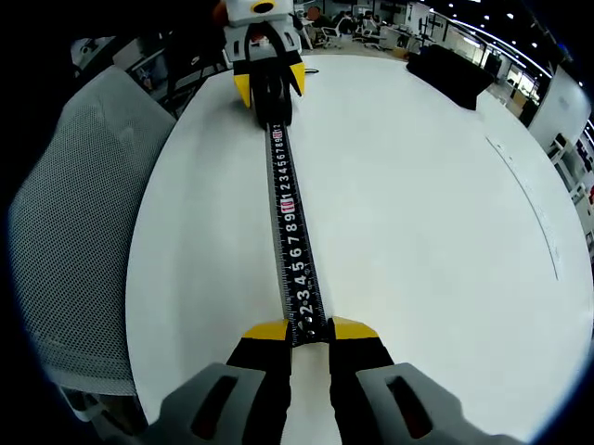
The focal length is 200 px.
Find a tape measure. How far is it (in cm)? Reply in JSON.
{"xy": [298, 278], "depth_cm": 13.1}
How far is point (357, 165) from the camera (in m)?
0.19
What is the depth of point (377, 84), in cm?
29.4
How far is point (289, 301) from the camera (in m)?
0.12
